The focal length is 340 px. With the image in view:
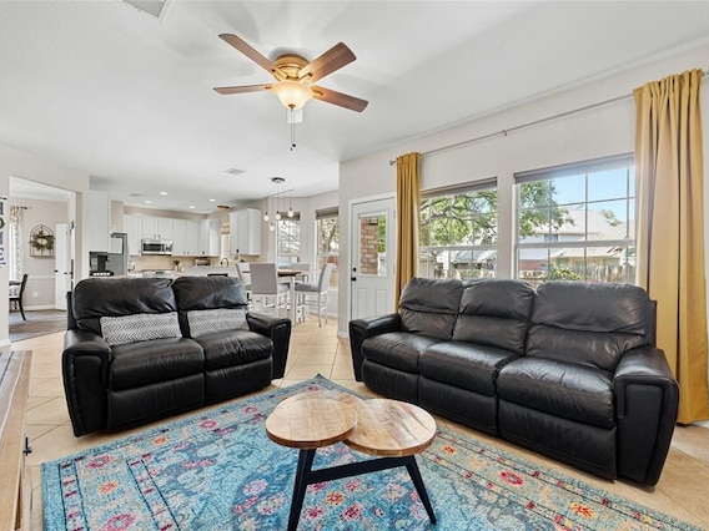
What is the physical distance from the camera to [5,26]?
2.20 m

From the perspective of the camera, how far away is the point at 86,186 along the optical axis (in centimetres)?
585

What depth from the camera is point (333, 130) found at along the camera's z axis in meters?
3.97

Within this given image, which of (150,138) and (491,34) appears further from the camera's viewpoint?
(150,138)

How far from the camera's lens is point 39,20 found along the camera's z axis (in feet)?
7.04

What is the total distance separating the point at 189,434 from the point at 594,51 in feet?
12.6

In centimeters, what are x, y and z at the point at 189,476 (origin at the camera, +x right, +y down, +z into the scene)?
(-86, 110, 180)

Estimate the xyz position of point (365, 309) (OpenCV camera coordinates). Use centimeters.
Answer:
(15, 63, 489)

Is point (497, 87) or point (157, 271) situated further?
point (157, 271)

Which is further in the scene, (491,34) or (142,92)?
(142,92)

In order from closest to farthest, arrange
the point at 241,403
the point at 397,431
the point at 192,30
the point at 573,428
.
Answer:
1. the point at 397,431
2. the point at 573,428
3. the point at 192,30
4. the point at 241,403

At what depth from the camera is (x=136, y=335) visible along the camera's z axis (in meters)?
2.69

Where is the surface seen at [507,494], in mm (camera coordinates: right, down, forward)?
(748, 1120, 1681)

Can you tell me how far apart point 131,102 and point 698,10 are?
4.33 m

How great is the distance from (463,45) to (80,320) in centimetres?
345

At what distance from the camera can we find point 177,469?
186 centimetres

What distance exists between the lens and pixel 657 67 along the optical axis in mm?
2565

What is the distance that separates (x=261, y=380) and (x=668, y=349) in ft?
10.1

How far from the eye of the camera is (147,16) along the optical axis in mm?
2117

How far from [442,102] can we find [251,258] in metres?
6.62

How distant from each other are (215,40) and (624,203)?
3.39 metres

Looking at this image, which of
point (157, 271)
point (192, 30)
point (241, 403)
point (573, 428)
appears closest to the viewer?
point (573, 428)

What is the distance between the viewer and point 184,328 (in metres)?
3.00
